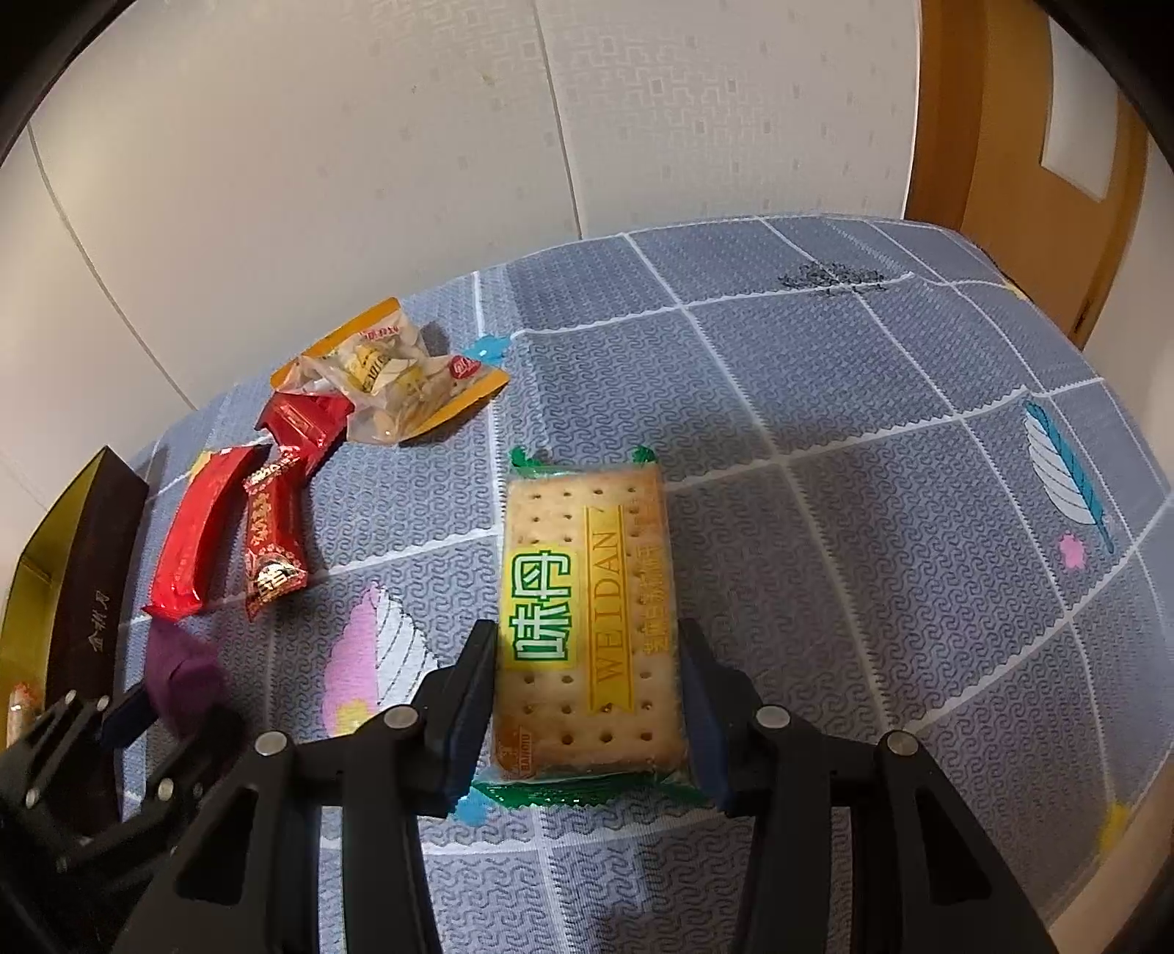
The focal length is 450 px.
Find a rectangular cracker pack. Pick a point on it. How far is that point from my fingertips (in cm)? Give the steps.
Where the fingertips would meet: pixel (586, 637), depth: about 12.9 cm
Rectangular cracker pack: pixel (588, 697), depth: about 10.3 cm
Ahead = object depth - fingertip depth = 10.3 - 12.9 = -2.6 cm
Right of the fingertips: about 0.0 cm
Down from the fingertips: about 0.8 cm
Straight-line distance = sqrt(ahead^2 + right^2 + down^2) = sqrt((-2.6)^2 + 0.0^2 + 0.8^2) = 2.7 cm
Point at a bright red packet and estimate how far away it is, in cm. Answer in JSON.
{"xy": [303, 422], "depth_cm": 19.1}
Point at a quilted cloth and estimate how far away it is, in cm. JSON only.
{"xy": [923, 521], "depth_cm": 13.2}
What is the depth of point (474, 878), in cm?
9.6
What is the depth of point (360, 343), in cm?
17.7
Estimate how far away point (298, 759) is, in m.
0.063
